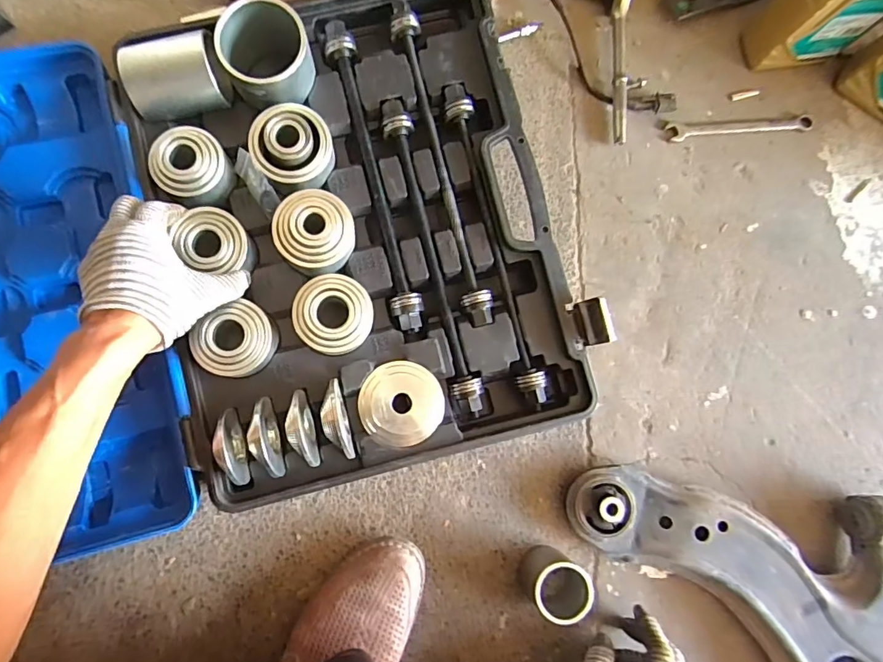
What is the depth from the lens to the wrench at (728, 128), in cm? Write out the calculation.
Edges: (663, 131), (813, 123)
Real span parallel to the image plane ≈ 18.4 cm
Apparent span = sqrt((813 - 663)^2 + (131 - 123)^2) = 150 px
Focal length ≈ 490 px
Depth = focal length * real span / apparent span = 490 * 18.4 / 150 = 60.1 cm
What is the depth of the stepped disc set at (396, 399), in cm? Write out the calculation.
Edges: (357, 403), (446, 403)
Real span parallel to the image plane ≈ 9.0 cm
Apparent span = 446 - 357 = 89 px
Depth = focal length * real span / apparent span = 490 * 9.0 / 89 = 49.6 cm
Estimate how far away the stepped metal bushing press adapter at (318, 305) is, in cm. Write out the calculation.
Edges: (291, 314), (374, 314)
Real span parallel to the image plane ≈ 8.2 cm
Apparent span = 374 - 291 = 83 px
Depth = focal length * real span / apparent span = 490 * 8.2 / 83 = 48.4 cm
